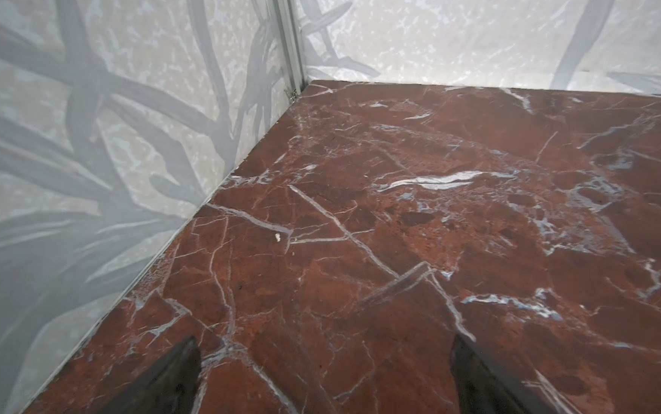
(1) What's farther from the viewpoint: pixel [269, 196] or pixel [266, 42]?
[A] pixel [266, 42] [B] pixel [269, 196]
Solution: A
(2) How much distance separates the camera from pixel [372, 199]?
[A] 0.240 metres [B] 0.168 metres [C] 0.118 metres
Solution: A
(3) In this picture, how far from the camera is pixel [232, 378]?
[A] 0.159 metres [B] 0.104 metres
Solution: A
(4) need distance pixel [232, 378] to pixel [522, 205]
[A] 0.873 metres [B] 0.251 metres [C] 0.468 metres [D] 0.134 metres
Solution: B
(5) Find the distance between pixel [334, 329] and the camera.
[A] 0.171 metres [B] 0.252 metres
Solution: A
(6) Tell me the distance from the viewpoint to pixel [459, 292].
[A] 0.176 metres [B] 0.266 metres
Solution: A
